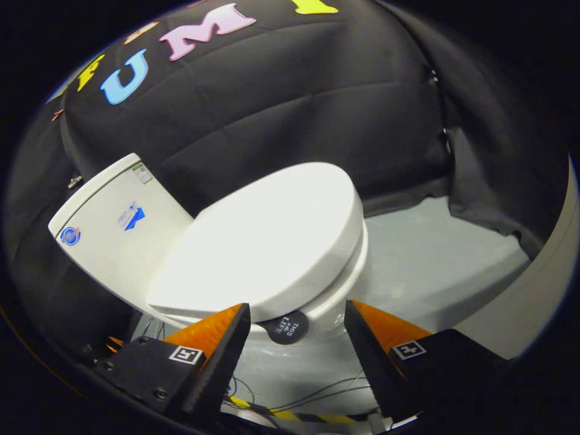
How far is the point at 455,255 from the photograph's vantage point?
494 mm

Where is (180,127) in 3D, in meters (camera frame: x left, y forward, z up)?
(0.449, 0.618, 0.421)

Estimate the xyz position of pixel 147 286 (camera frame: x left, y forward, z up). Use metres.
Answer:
(0.366, 0.361, -0.196)

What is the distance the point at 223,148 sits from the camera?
70.3 centimetres

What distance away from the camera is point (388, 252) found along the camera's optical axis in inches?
25.79

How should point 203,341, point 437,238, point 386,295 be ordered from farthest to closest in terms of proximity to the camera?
point 437,238 → point 386,295 → point 203,341

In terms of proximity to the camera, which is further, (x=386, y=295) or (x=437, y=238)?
(x=437, y=238)

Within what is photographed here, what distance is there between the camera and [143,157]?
683 mm

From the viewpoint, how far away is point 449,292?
40.5 cm

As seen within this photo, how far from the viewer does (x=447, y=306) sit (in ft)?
1.213

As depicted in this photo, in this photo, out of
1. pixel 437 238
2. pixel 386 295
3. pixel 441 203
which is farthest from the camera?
pixel 441 203

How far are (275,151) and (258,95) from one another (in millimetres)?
266

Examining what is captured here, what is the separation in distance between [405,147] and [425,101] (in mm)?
276

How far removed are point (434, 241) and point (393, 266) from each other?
212 millimetres

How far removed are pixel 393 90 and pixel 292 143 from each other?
1.585ft

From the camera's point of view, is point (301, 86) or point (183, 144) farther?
point (183, 144)

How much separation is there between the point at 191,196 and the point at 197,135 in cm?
34.5

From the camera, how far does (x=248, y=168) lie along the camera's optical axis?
0.769 m

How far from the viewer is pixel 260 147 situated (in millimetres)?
705

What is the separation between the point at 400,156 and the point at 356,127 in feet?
0.812

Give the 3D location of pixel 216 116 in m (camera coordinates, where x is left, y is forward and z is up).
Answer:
(0.282, 0.603, 0.440)

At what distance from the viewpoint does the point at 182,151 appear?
0.693 metres
